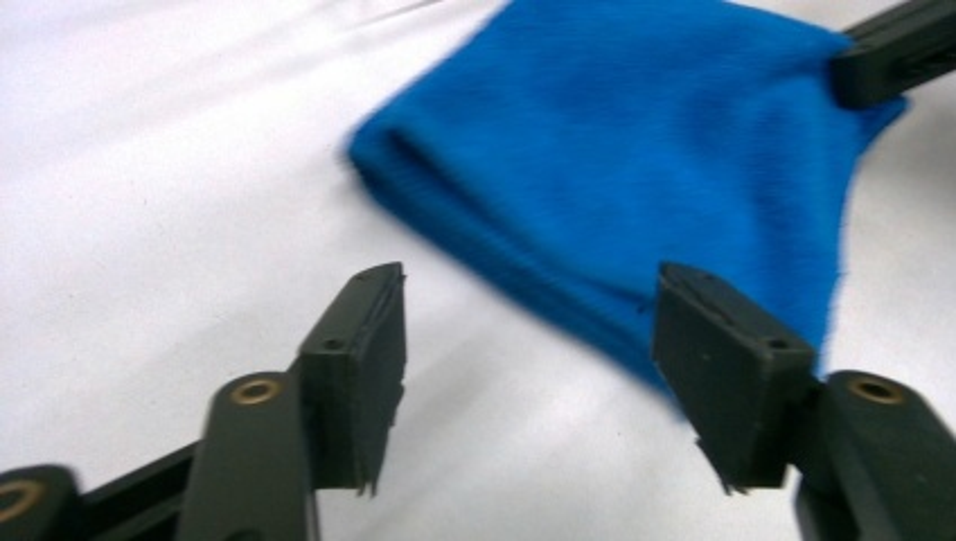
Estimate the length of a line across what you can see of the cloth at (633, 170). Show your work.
Actual size: about 15.8 cm
Edges: (403, 91), (838, 241)
Apparent size = sqrt((838 - 403)^2 + (241 - 91)^2) = 460 px
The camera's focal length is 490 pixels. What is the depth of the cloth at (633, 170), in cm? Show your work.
Distance = focal length * actual size / apparent size = 490 * 15.8 / 460 = 16.8 cm
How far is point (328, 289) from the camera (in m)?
0.151
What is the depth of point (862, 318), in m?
0.172
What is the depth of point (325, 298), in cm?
14.9
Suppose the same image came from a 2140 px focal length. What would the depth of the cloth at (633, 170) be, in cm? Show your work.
Distance = focal length * actual size / apparent size = 2140 * 15.8 / 460 = 73.5 cm
